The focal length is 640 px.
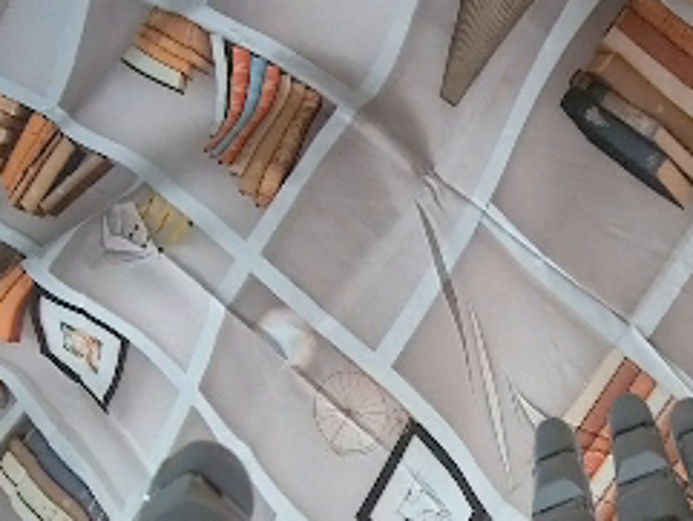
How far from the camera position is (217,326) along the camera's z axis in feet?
2.10

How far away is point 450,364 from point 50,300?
437mm

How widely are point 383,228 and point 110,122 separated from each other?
1.149 ft

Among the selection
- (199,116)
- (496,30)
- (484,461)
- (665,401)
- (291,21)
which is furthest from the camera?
(199,116)

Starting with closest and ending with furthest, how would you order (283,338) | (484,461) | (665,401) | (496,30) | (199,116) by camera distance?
(665,401) → (484,461) → (496,30) → (283,338) → (199,116)

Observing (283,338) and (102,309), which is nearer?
(283,338)

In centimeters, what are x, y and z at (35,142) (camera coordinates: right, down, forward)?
(-31.3, -10.8, 86.4)

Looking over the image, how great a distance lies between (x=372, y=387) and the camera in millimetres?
563

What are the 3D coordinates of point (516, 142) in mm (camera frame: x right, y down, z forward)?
(135, -87, 510)

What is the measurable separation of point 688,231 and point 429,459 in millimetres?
268

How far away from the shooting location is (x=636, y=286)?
439mm

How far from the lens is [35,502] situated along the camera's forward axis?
0.80 m

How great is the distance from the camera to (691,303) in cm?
41.6

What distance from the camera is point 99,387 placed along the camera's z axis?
0.77 meters

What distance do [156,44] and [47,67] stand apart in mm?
169

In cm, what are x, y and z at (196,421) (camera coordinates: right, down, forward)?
(-13.1, 14.2, 66.3)

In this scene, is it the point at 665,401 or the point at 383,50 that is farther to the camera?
the point at 383,50

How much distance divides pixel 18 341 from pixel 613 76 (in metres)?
0.66

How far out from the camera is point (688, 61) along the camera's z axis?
449 millimetres

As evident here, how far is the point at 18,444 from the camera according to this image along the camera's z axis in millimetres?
825

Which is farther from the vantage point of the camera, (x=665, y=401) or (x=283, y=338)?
(x=283, y=338)

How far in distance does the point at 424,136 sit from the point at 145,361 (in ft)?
1.14

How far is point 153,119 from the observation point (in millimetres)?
758
